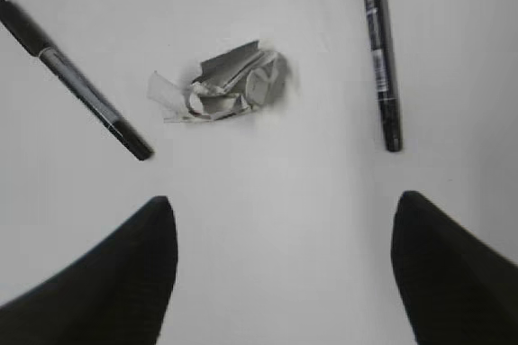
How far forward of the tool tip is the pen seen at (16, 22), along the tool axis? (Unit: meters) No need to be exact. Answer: 0.18 metres
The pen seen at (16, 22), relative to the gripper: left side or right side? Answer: Left
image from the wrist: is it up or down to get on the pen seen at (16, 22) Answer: Up
